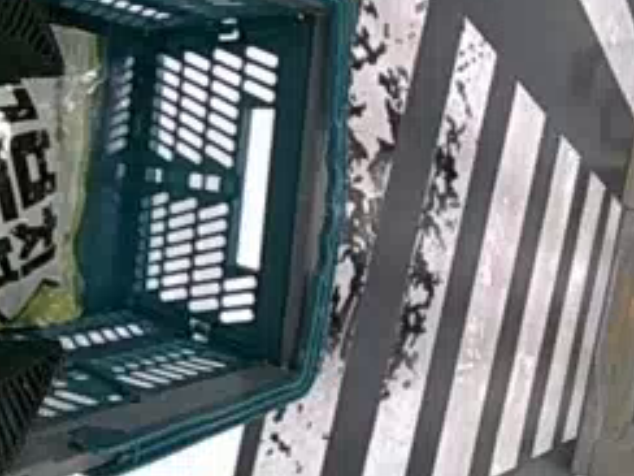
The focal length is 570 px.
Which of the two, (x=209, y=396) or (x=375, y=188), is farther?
(x=375, y=188)

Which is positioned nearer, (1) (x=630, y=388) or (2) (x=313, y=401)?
(2) (x=313, y=401)

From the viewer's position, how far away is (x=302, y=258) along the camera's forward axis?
0.910 ft

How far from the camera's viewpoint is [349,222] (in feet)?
6.442

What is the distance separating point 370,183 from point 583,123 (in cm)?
273.0

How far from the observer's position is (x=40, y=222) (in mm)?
278

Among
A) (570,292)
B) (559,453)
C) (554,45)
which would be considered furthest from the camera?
(559,453)

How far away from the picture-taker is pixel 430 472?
9.543 feet

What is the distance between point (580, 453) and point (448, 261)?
4.066 m

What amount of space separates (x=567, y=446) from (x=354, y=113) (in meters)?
4.656

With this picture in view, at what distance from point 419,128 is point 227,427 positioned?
2.105 m

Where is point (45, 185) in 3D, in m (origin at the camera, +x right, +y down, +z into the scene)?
(-0.141, -0.027, 0.279)

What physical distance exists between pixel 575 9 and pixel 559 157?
3.005ft

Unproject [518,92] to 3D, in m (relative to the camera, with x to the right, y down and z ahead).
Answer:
(1.045, -0.766, 3.024)

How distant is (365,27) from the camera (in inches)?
72.39

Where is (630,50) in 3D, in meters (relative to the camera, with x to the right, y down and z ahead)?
(2.600, -1.572, 4.883)

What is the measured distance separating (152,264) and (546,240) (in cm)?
383.1

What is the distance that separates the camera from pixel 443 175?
8.113 feet

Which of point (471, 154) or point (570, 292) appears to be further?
point (570, 292)

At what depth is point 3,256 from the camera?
26.2cm

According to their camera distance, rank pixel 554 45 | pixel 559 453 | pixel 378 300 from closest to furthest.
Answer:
pixel 378 300 < pixel 554 45 < pixel 559 453

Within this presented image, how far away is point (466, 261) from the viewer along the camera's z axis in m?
2.835

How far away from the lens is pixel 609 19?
4.226 m
